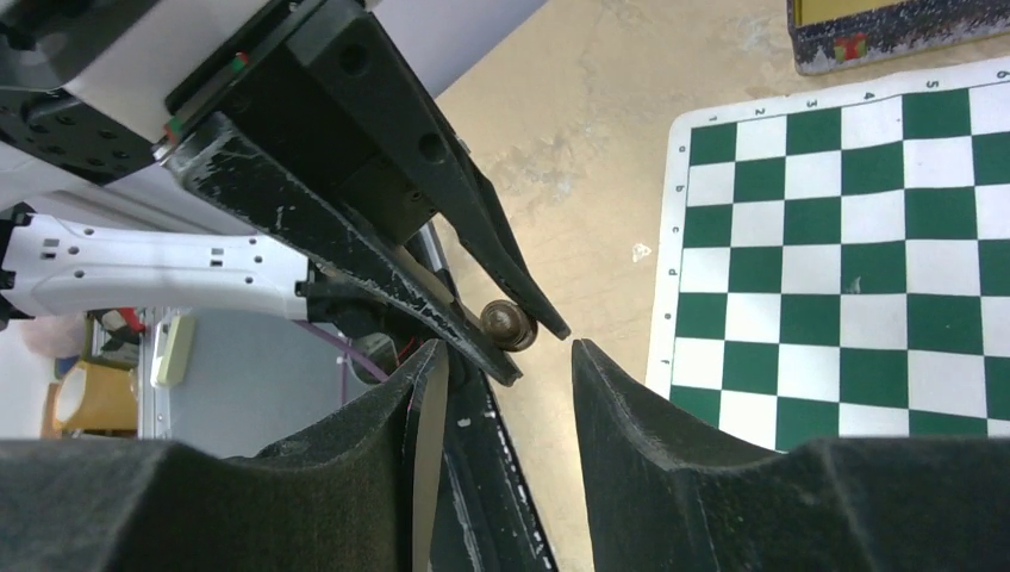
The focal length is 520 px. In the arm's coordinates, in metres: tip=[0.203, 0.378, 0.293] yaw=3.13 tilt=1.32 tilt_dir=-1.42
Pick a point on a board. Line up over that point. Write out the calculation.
Board: at (833, 306)
Where the gripper would land: (715, 435)
Error right in the picture ~ 0.089 m
Error up in the picture ~ 0.080 m
Picture right, in the arm's axes = (cos(yaw), sin(yaw)) = (cos(3.13), sin(3.13)) = (-1.000, 0.012)
Picture up, in the arm's axes = (-sin(yaw), cos(yaw)) = (-0.012, -1.000)
Move = error right * picture right + error up * picture up = 0.089 * (-1.000, 0.012) + 0.080 * (-0.012, -1.000) = (-0.090, -0.079) m
New position = tip + move = (0.203, 0.378) + (-0.090, -0.079) = (0.113, 0.299) m
Distance to move = sqrt((-0.090)**2 + (-0.079)**2) = 0.120 m
Lined up before moving (within 0.02 m)? 0.120 >= 0.02, so no
